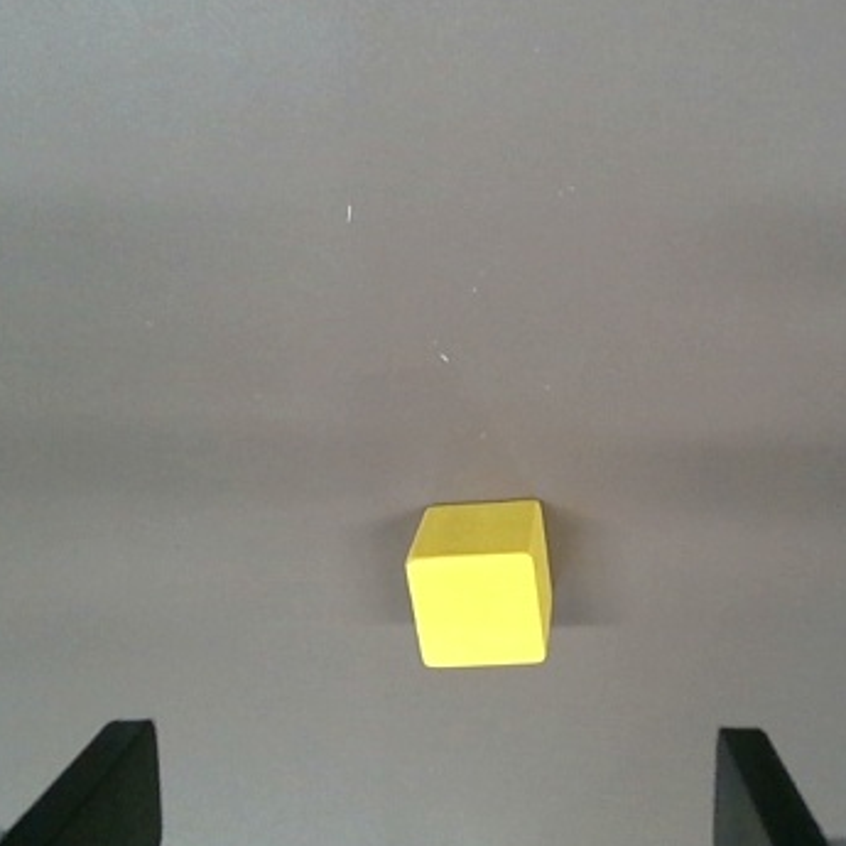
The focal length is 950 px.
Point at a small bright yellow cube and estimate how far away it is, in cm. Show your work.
Pixel: (479, 572)
Endpoints: (475, 503), (483, 664)
Span in the image = √((483 - 475)² + (664 - 503)²) = 161 px
Real span ≈ 6.5 cm
Distance from the camera = focal length × real span / span in the image = 950 × 6.5 / 161 = 38.4 cm
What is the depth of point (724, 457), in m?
0.387
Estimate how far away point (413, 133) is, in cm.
35.3
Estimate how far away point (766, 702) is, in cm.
42.7
